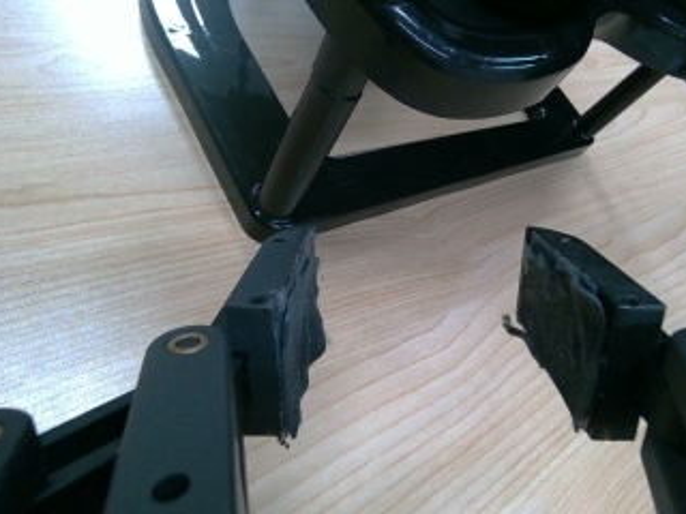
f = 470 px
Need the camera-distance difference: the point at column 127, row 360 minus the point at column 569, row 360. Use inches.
3
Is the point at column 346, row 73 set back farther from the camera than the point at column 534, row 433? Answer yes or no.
No
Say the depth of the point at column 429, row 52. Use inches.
4
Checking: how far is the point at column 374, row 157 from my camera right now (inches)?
9
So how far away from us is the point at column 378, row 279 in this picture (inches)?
8
